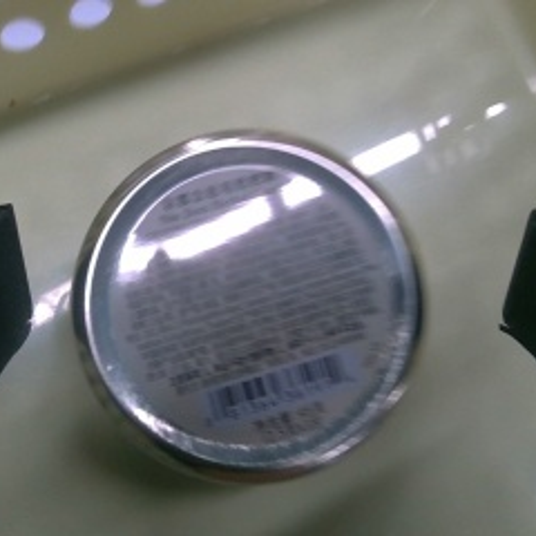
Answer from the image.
Quick check: the round tin wider than 4 cm? (yes/no) -> yes
Tell me the distance from the camera to the round tin. Answer in a sentence. -> I'd estimate 9.0 cm.
